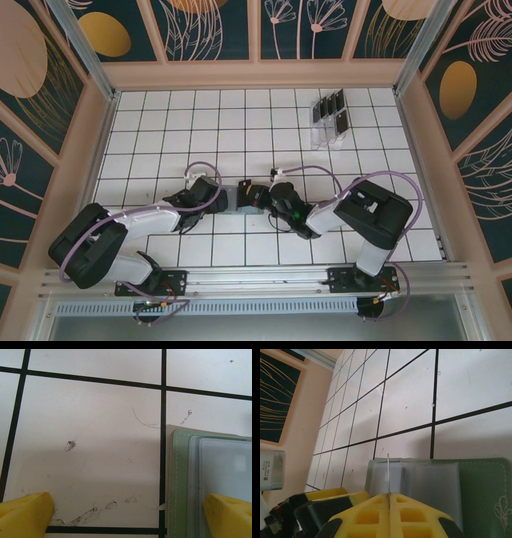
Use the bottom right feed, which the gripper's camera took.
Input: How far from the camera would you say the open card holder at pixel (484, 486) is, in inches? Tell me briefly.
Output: Maybe 4.0 inches.
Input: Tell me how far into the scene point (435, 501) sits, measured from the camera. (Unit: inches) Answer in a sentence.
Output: Point (435, 501) sits about 4.9 inches away.
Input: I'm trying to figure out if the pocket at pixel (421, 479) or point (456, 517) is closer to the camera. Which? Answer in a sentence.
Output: The nearer one is point (456, 517).
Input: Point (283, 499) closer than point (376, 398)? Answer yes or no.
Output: no
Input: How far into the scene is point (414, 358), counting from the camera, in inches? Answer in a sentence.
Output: It's about 8.1 inches away.
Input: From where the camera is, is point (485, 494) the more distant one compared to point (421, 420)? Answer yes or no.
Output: no
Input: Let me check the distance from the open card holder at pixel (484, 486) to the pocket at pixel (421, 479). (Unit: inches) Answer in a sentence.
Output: That's roughly 2.0 inches.
